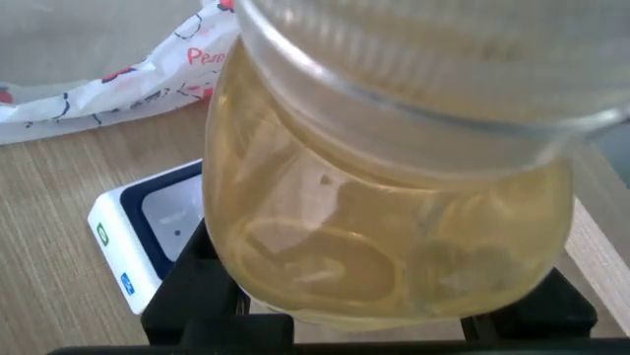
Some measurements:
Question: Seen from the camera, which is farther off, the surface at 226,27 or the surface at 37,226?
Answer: the surface at 226,27

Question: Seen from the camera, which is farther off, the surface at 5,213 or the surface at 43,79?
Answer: the surface at 43,79

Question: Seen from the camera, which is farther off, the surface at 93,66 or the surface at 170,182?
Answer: the surface at 93,66

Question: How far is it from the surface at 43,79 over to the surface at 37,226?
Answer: approx. 0.143 metres

